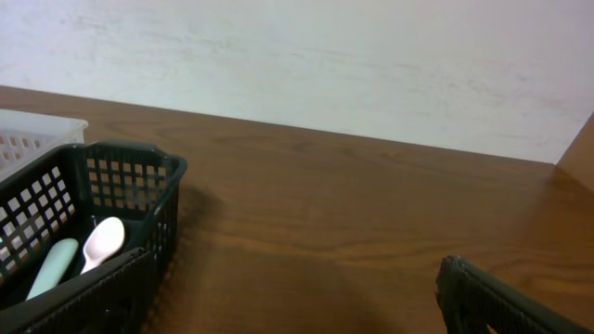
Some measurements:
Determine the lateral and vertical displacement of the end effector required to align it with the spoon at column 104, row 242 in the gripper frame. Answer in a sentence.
The gripper should go 184 millimetres to the left and 116 millimetres down.
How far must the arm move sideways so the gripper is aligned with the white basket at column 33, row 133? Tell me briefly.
I'd say 282 millimetres to the left.
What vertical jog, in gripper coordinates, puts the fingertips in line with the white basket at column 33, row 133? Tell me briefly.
Move 30 millimetres down.
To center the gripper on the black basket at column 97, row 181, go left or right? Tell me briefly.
The answer is left.
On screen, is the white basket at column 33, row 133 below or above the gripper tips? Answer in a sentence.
In the frame, the white basket at column 33, row 133 is above the gripper tips.
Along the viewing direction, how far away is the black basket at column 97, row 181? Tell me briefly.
About 310 millimetres from the camera.
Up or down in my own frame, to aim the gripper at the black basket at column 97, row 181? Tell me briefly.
Shift down.
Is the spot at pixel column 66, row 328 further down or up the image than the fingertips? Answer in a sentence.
In the image, the spot at pixel column 66, row 328 appears further down.
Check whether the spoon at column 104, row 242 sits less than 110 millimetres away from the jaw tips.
No.
